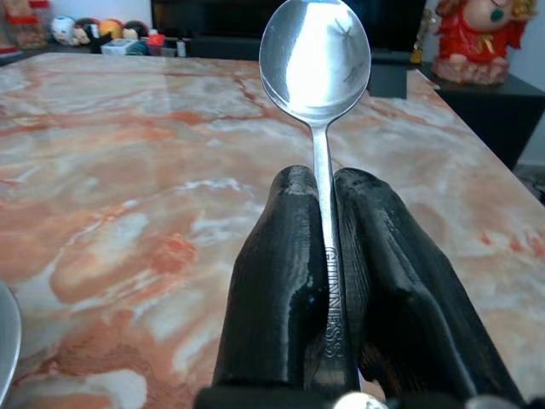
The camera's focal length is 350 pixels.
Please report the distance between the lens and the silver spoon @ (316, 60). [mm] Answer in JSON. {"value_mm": 121}
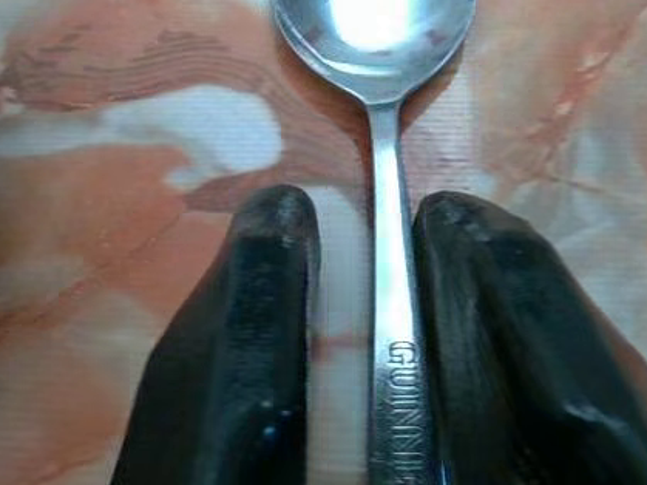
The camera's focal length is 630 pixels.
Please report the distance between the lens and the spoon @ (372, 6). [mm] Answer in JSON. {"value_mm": 109}
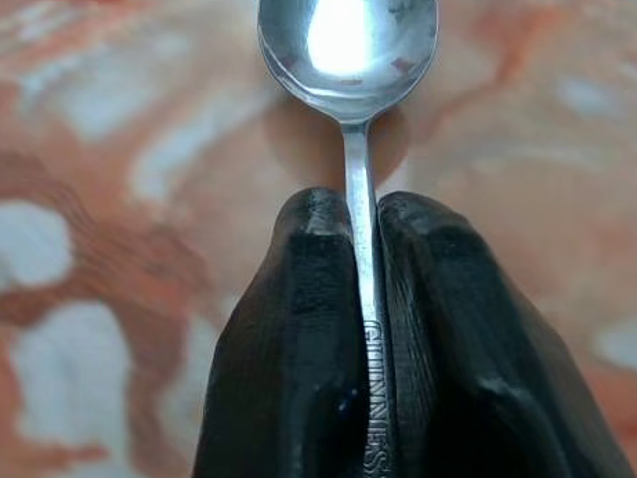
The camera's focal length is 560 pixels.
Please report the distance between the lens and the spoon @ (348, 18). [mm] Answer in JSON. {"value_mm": 133}
